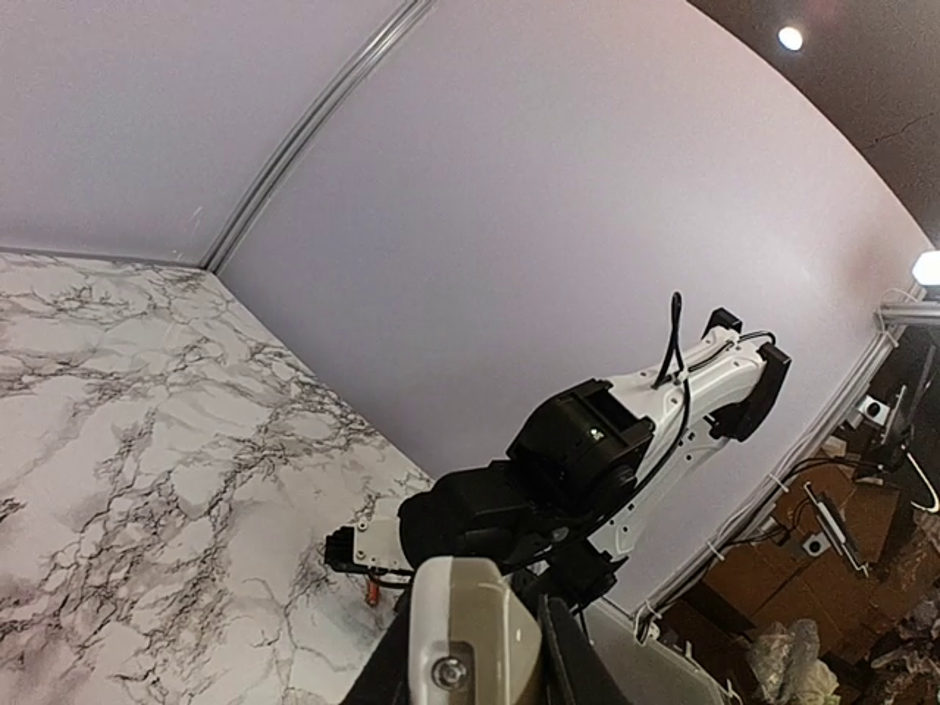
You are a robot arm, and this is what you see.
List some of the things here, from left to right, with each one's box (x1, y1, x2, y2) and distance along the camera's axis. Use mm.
brown cardboard box: [704, 542, 802, 617]; 1910 mm
clear plastic bag: [746, 620, 820, 705]; 1450 mm
brown cardboard box: [752, 577, 845, 654]; 1890 mm
brown cardboard box: [800, 549, 877, 634]; 1874 mm
brown cardboard box: [845, 485, 900, 565]; 1891 mm

